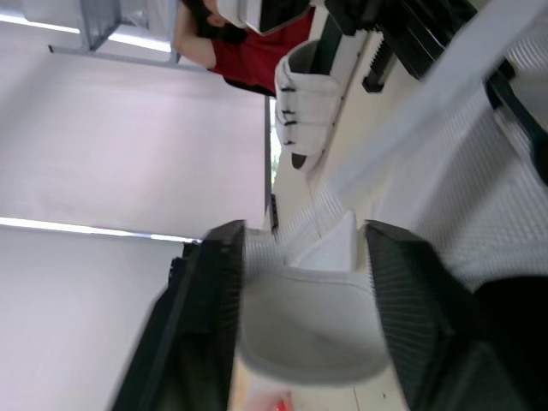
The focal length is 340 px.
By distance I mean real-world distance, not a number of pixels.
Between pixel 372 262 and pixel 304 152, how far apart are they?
0.34 m

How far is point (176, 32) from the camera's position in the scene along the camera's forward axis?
3.568 ft

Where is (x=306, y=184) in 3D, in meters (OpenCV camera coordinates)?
(0.046, -0.030, 0.491)

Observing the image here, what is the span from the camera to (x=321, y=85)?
1.192 ft

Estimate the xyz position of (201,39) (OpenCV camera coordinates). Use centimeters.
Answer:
(-23.9, -53.5, 108.6)

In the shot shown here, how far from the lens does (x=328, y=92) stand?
1.207ft

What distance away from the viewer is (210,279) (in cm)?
6.4

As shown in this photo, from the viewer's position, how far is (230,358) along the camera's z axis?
68mm

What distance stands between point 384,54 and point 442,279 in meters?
0.14

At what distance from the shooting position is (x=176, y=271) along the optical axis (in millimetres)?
69

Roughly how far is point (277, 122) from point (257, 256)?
337 millimetres

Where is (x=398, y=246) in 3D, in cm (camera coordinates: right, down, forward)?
(2.8, 0.9, 7.5)

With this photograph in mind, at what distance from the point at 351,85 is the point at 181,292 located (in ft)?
1.12

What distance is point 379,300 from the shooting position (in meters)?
0.09

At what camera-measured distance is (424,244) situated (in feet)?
0.25

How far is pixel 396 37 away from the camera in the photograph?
0.15 meters
